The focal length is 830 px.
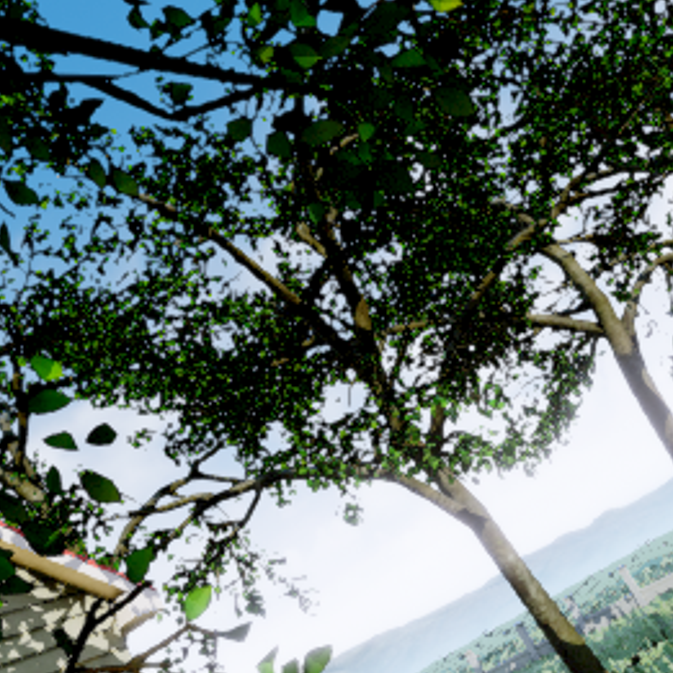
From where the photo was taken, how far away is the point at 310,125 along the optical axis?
89.1 inches

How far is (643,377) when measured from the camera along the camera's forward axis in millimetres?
25930

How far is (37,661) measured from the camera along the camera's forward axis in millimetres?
8388

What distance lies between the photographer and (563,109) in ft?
90.0
